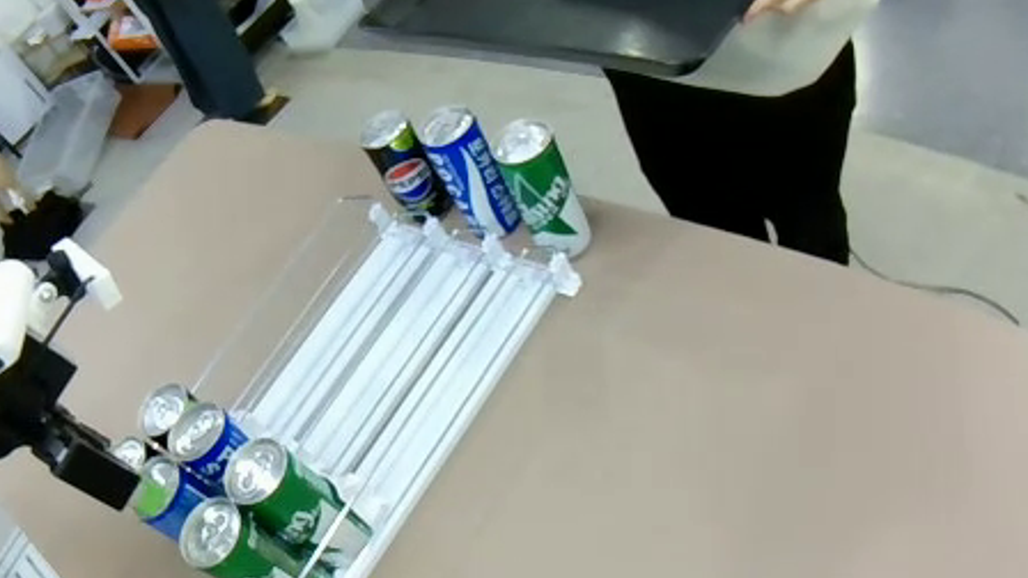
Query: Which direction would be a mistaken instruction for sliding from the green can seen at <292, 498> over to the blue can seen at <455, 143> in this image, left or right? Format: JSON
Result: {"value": "left"}
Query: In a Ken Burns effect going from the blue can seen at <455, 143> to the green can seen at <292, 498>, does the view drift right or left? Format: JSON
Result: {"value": "left"}
